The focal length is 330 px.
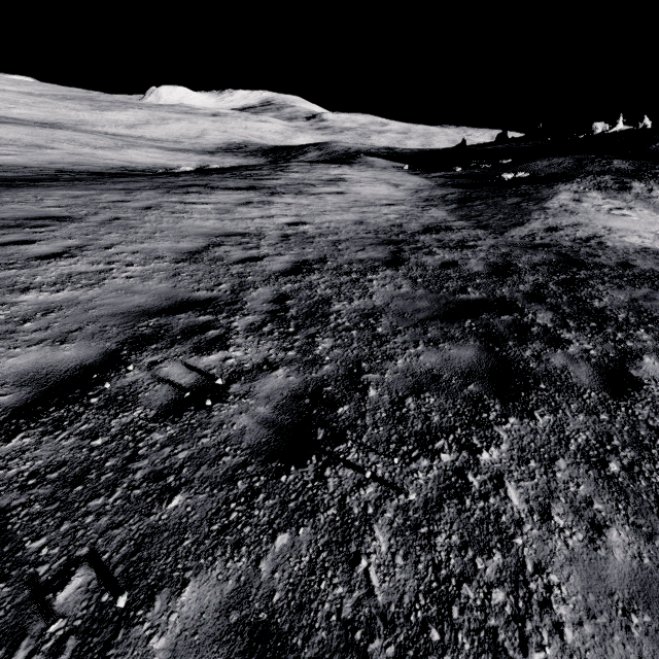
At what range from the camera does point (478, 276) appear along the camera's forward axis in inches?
249

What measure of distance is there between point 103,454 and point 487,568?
2.59 metres

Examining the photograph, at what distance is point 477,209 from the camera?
13531 millimetres

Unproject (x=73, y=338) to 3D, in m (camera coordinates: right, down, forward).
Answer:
(-2.80, 0.10, 3.60)

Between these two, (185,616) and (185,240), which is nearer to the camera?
(185,616)

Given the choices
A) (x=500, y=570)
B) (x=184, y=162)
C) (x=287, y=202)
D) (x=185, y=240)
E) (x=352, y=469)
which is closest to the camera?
(x=500, y=570)

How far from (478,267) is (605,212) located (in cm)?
1121

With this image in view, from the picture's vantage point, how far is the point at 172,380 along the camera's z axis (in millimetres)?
3129

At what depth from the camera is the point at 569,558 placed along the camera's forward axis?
1.82 metres

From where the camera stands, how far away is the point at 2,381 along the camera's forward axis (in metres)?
2.94

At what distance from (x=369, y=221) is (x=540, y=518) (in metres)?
9.96

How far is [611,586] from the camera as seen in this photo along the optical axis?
5.60ft

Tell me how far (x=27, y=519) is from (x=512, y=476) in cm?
309

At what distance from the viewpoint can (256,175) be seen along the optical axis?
56.8 feet

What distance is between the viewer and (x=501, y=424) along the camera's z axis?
9.02 ft

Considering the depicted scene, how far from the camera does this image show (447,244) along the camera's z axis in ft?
28.2

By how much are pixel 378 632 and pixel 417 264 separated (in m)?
6.30

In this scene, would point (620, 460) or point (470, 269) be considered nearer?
point (620, 460)

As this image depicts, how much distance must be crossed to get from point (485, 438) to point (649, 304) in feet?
15.9

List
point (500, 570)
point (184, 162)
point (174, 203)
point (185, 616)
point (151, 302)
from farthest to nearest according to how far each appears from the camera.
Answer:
point (184, 162) → point (174, 203) → point (151, 302) → point (500, 570) → point (185, 616)

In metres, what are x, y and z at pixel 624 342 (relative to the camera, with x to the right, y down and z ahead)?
(3.67, 0.16, 4.10)

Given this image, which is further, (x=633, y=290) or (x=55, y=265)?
(x=633, y=290)

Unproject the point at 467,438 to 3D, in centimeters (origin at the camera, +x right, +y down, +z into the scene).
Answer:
(109, 86, 260)
